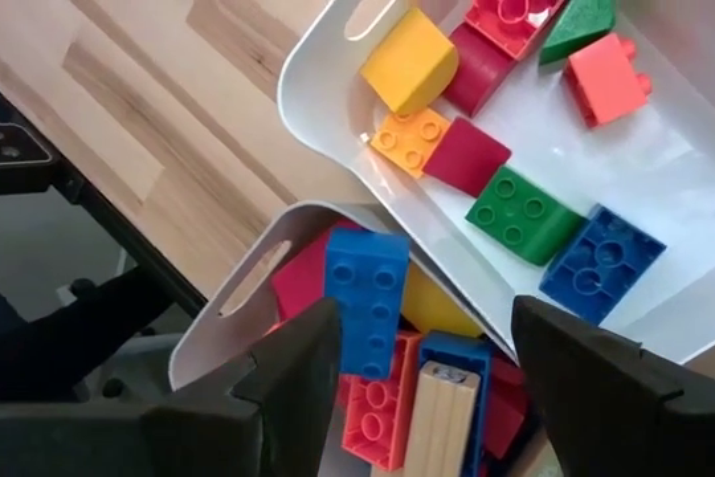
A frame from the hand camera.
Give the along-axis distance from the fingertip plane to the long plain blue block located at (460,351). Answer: Roughly 7.2 cm ahead of the tips.
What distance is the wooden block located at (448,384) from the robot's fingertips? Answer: My estimate: 9.1 cm.
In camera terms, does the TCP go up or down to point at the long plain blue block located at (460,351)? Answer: Down, in the camera frame.
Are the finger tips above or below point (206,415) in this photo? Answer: In the photo, the finger tips are above point (206,415).
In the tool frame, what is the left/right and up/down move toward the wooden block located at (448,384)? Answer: Go 1.2 cm to the right and 6.9 cm down.
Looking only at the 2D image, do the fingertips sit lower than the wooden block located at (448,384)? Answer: No.
